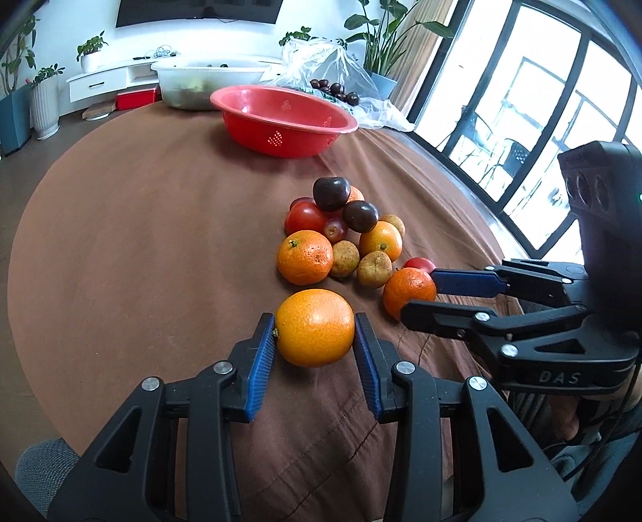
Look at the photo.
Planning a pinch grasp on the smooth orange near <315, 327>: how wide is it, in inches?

1.4 inches

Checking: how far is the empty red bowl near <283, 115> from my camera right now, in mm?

350 millimetres

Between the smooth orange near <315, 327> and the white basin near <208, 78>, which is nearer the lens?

the smooth orange

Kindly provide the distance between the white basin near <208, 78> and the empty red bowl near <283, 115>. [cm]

13.8 centimetres

